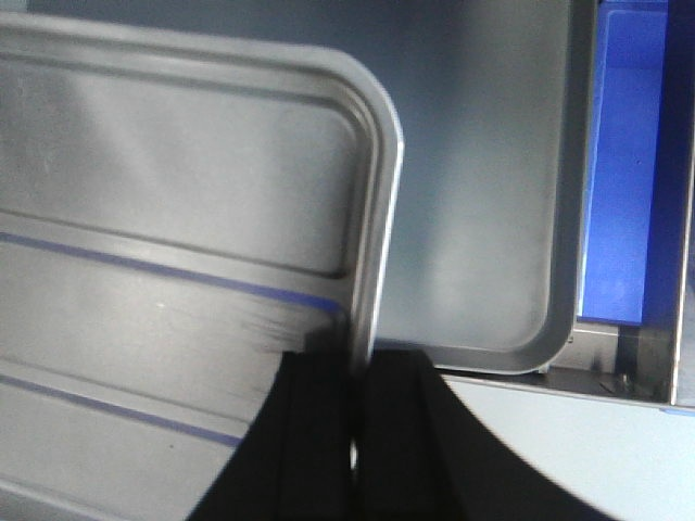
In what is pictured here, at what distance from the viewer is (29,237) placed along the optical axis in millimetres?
159

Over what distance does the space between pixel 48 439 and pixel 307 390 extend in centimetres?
10.0

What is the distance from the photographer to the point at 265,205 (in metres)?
0.14

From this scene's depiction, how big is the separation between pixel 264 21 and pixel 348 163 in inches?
9.11

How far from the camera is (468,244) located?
29.5 cm

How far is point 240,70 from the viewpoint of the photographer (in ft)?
0.39

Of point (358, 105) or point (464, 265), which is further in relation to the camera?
point (464, 265)

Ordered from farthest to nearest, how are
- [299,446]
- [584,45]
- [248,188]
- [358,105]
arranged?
[584,45] > [248,188] > [358,105] > [299,446]

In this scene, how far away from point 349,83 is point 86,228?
0.09 meters

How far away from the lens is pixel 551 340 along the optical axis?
286 millimetres

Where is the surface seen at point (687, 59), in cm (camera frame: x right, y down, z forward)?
(17.6, -9.6, 27.7)

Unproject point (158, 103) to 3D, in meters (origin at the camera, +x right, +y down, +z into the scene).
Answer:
(-0.049, -0.036, 0.138)

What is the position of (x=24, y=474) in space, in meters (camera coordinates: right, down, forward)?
(-0.095, 0.068, 0.156)

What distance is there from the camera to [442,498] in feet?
0.23

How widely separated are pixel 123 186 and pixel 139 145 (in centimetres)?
1.4

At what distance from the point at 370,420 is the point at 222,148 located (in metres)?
0.09

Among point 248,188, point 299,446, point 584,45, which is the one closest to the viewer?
point 299,446

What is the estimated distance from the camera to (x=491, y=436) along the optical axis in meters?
0.08

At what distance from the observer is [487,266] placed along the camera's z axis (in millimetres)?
294

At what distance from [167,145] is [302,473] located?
10.2cm

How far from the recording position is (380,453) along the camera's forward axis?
0.08m

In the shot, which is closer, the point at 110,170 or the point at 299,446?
the point at 299,446

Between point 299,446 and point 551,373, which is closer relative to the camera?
point 299,446
